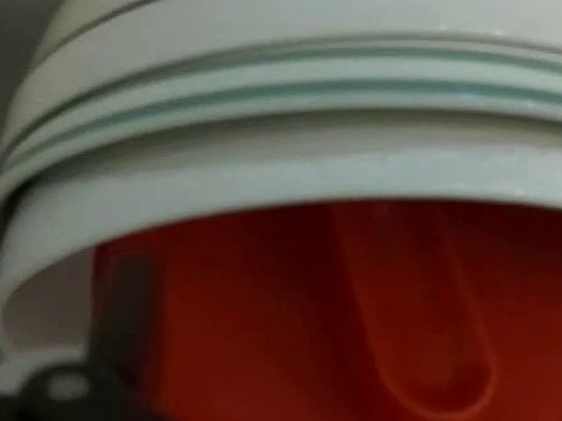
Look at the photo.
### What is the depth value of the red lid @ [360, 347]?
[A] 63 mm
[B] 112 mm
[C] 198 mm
C

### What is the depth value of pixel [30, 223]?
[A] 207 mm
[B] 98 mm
A

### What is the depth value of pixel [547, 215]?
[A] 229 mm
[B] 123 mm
A

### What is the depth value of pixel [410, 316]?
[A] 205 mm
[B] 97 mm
A

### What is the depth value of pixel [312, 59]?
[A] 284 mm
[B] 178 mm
B

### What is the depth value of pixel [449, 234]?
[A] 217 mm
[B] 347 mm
A

